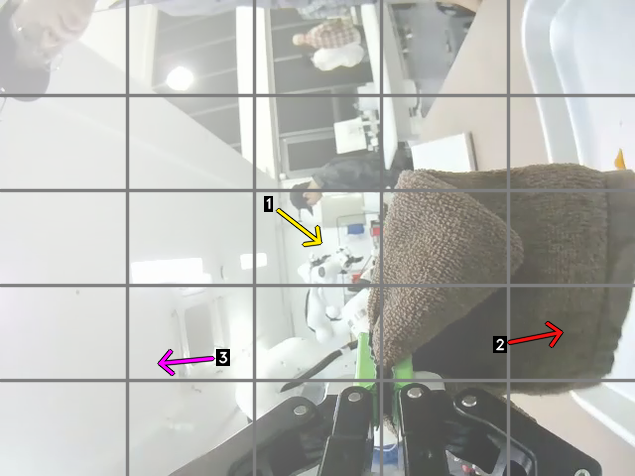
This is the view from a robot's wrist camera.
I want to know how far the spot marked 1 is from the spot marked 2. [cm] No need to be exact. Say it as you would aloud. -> five hundred sixty-nine centimetres
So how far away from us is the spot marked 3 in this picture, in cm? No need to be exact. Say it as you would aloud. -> two hundred fifty-six centimetres
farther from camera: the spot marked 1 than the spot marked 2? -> yes
